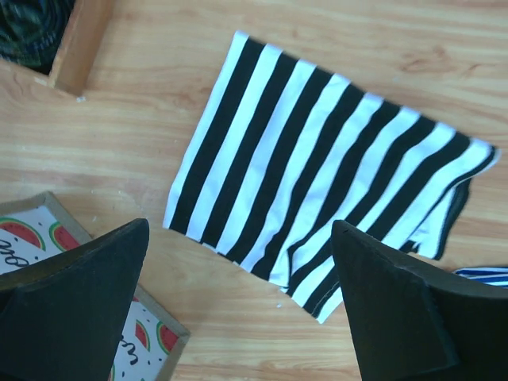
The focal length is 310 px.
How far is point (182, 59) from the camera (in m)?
0.325
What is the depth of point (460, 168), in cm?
31.5
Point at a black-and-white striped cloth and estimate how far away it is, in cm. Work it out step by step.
Position in the image: (295, 151)
Edges: (193, 135), (441, 250)
Size in the image = √((441 − 193)² + (250 − 135)²) = 273 px
Real size ≈ 29.8 cm
Distance from the camera = focal length × real size ÷ size in the image = 310 × 29.8 ÷ 273 = 33.8 cm
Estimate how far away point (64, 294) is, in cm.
8.5
